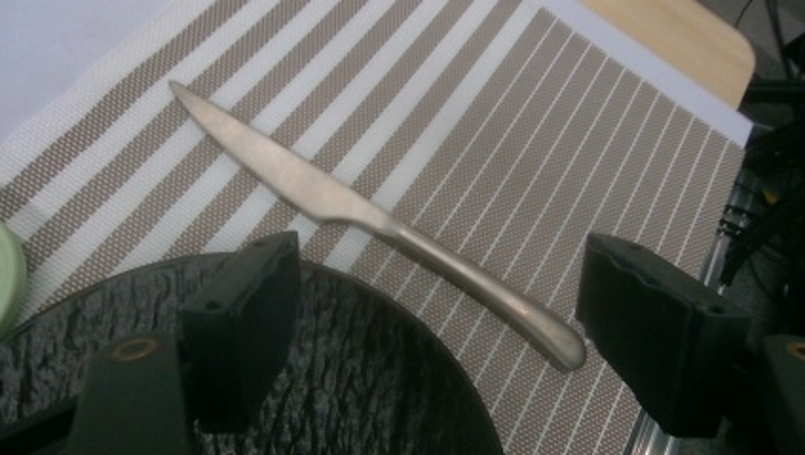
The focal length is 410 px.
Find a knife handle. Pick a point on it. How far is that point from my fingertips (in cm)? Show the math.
Where the fingertips would meet: at (434, 251), depth ≈ 11.2 cm
Knife handle: at (545, 330), depth ≈ 19.0 cm
Ahead = object depth - fingertip depth = 19.0 - 11.2 = 7.8 cm
Right of the fingertips ≈ 5.8 cm
Down from the fingertips ≈ 4.1 cm
Distance = √(ahead² + right² + down²) = √(7.8² + 5.8² + 4.1²) = 10.5 cm
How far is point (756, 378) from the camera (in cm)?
6.1
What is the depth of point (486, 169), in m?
0.212
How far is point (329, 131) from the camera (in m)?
0.202
